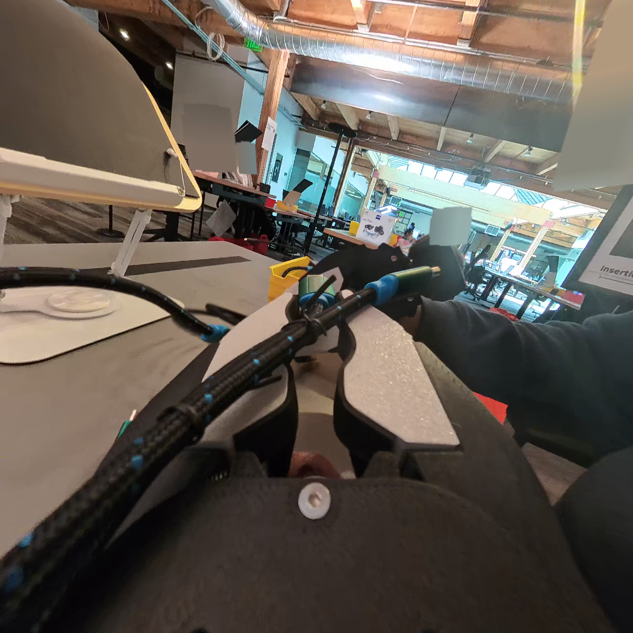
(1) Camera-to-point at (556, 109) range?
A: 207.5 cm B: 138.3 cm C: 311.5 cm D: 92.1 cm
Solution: C
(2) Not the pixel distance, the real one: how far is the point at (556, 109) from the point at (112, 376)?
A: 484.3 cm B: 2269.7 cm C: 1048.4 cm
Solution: A
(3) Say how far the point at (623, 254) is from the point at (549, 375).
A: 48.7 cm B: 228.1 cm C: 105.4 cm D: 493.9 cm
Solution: A
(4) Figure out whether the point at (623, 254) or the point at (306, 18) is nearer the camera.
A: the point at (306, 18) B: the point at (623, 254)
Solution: B
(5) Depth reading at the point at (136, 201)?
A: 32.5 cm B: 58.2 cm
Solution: A
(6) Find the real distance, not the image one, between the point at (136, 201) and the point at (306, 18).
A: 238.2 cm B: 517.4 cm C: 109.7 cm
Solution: B
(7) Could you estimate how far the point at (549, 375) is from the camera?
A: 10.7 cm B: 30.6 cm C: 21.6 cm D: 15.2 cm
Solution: B
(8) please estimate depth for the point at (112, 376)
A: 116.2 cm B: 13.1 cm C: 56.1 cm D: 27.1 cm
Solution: D
